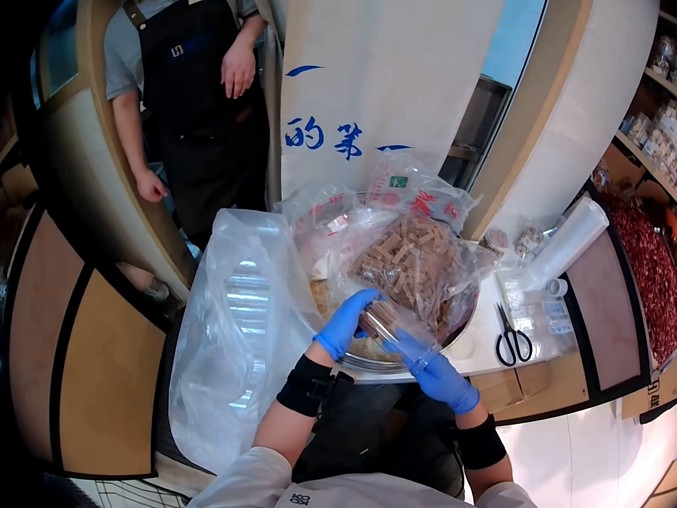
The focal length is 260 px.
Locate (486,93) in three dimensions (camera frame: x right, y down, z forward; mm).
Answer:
(434, -497, 585)

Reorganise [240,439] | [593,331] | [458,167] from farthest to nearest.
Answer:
[458,167] > [593,331] > [240,439]

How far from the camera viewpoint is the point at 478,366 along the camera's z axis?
1.623 ft

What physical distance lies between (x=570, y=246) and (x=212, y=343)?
3.044 feet

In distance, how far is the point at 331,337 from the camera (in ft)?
1.306

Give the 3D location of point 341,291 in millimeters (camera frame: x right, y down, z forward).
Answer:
(7, 86, 588)

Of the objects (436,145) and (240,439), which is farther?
(436,145)

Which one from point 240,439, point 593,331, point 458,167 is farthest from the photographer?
point 458,167

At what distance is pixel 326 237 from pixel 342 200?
0.107 metres

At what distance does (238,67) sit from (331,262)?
0.517 m

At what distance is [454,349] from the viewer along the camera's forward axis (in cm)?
53.0

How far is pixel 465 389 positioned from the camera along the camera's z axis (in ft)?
1.074

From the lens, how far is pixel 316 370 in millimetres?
389

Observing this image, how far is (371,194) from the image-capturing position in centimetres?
67.0

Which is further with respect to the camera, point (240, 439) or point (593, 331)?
point (593, 331)

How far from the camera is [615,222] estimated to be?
0.417m

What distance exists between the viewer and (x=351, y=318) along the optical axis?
0.401 meters

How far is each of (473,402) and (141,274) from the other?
3.758 ft

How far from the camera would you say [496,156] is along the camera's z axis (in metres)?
0.619

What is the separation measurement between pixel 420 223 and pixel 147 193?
0.728 meters

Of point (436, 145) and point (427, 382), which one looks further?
point (436, 145)

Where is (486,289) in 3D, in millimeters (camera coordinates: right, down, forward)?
(398, 97, 617)

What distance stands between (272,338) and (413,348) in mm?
242
